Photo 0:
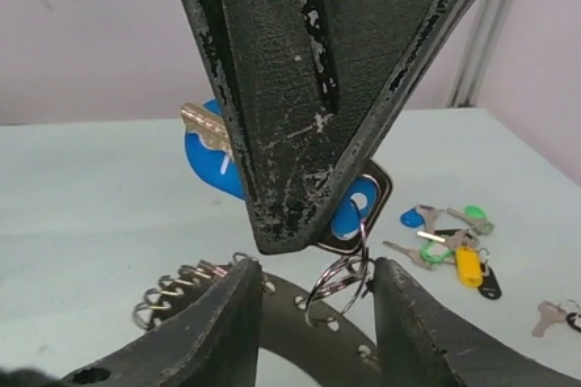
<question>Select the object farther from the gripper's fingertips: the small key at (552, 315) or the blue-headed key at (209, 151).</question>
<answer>small key</answer>
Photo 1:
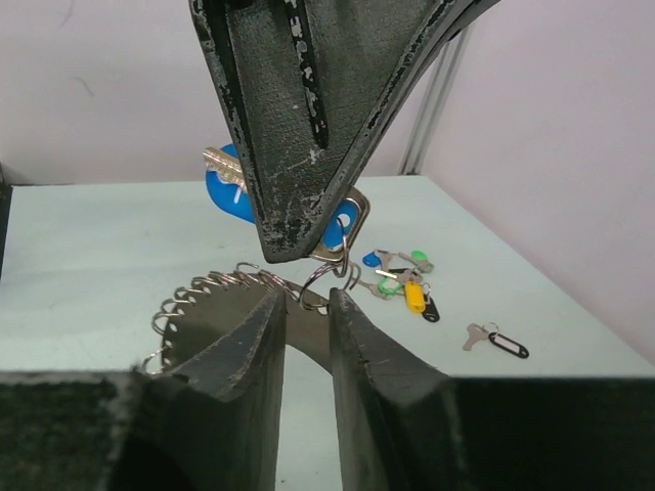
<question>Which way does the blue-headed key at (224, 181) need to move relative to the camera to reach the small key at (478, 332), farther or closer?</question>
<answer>farther</answer>
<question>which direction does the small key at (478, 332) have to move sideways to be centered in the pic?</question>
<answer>left</answer>
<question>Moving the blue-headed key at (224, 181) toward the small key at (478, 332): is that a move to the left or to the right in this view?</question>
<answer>right</answer>
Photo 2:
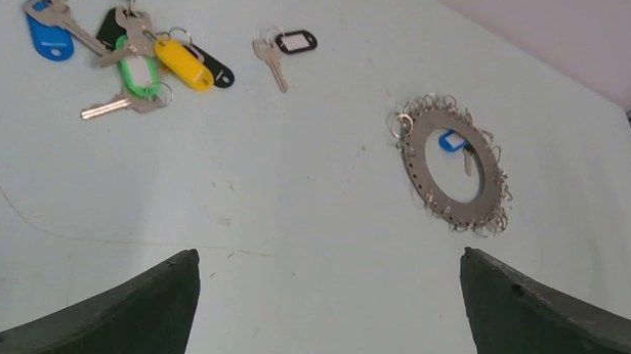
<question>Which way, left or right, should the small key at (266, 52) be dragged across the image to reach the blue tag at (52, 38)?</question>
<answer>left</answer>
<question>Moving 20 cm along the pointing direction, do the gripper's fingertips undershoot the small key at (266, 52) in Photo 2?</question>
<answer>Yes</answer>
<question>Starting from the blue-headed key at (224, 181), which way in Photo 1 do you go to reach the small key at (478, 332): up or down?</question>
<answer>down</answer>
